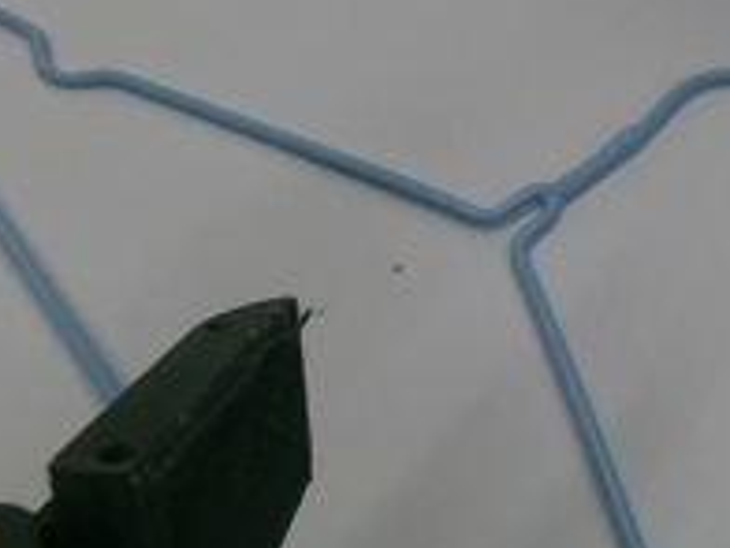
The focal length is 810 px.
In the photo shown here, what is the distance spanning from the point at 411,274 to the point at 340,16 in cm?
10.2

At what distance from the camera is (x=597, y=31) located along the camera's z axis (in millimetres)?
248

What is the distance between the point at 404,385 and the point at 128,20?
0.161 metres

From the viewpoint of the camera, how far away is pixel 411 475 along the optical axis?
7.17 inches

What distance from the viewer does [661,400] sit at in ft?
0.593

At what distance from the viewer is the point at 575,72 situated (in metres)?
0.240

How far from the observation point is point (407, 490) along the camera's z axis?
0.592 ft

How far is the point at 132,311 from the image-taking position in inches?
8.60

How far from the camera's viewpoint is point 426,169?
0.229 metres

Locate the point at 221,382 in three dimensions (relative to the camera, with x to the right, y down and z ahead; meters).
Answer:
(-0.013, 0.011, 0.082)

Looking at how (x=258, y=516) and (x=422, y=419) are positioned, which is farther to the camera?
(x=422, y=419)

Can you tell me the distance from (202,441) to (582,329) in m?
0.135

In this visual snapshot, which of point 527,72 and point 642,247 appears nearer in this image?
point 642,247

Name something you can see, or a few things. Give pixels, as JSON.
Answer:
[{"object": "hanger", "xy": [534, 199]}]

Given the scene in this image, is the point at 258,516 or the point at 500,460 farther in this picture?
the point at 500,460

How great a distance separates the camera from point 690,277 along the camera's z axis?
0.196m

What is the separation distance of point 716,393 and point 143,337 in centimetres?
14.1

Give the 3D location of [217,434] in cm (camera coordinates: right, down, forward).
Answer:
(-1.3, 1.5, 8.0)
